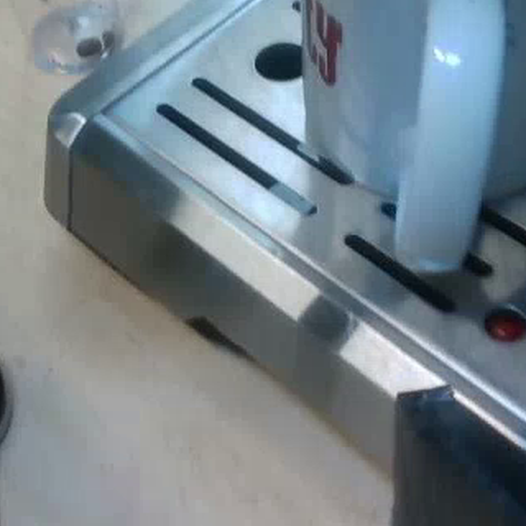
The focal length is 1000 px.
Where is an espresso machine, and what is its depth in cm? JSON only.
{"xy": [518, 383], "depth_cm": 25.1}
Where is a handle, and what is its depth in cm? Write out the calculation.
Location: (441, 186)
Edge pixels: (418, 112), (495, 123)
Size in pixels = √((495 - 418)² + (123 - 112)²) = 78 px
Actual size ≈ 1.6 cm
Depth = focal length · actual size / size in pixels = 1000 · 1.6 / 78 = 20.5 cm
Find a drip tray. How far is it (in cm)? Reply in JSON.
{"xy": [186, 175], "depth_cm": 30.2}
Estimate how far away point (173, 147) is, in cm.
30.9
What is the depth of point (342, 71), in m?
0.264
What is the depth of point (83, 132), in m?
0.318
